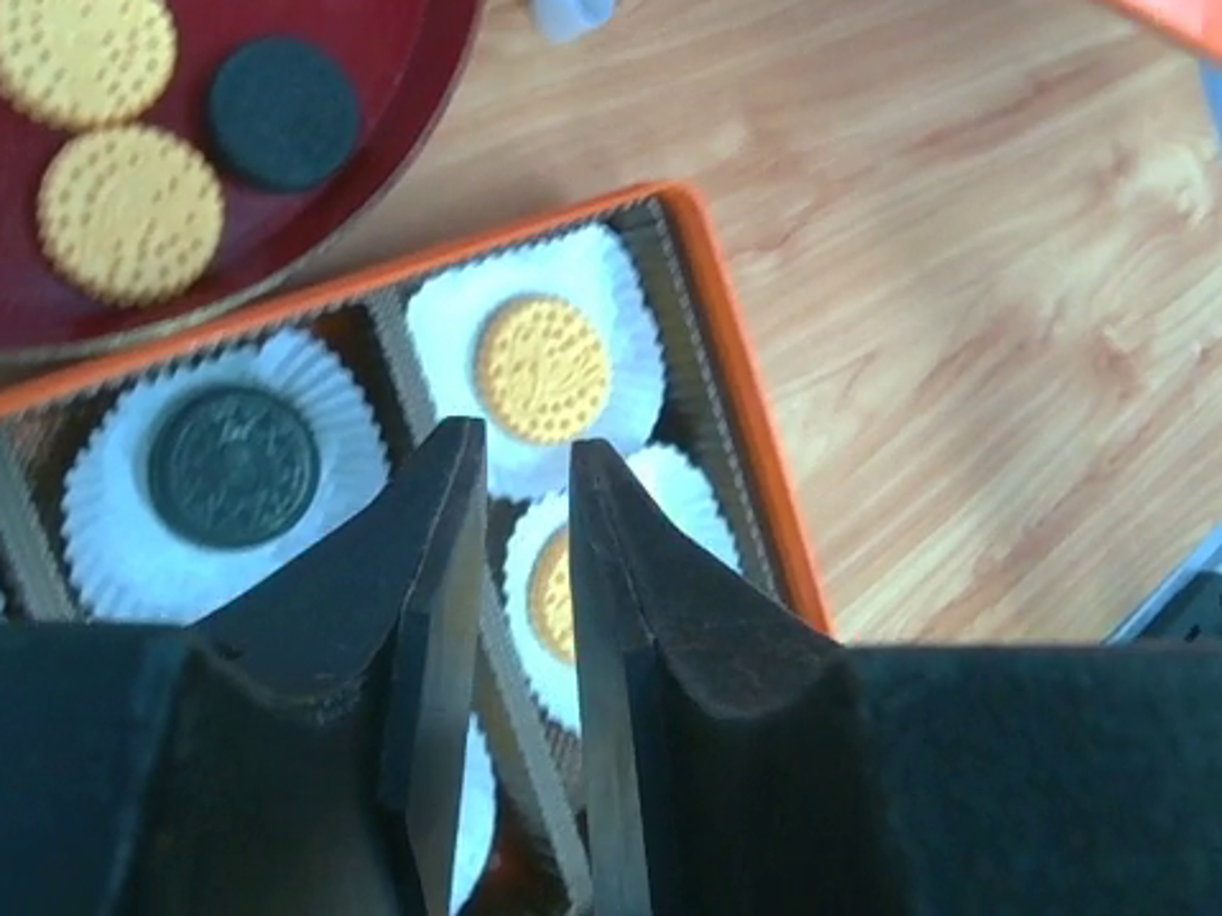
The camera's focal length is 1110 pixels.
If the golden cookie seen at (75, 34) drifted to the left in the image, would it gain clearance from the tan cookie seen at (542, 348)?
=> yes
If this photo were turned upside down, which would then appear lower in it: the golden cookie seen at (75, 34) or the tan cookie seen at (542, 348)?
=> the golden cookie
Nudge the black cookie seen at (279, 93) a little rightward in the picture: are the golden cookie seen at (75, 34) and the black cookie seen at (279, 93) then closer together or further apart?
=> further apart
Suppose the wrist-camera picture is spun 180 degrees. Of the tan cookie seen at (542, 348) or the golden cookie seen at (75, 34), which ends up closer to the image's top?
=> the tan cookie
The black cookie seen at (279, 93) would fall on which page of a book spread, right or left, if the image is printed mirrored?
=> right
